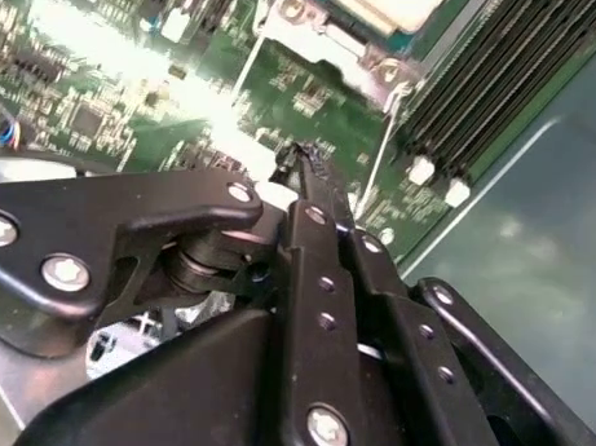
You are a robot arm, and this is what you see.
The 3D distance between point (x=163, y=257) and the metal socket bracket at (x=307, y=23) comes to 12.3 centimeters.
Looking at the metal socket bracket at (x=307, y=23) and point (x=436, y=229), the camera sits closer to the metal socket bracket at (x=307, y=23).
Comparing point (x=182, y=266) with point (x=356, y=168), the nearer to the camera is point (x=182, y=266).
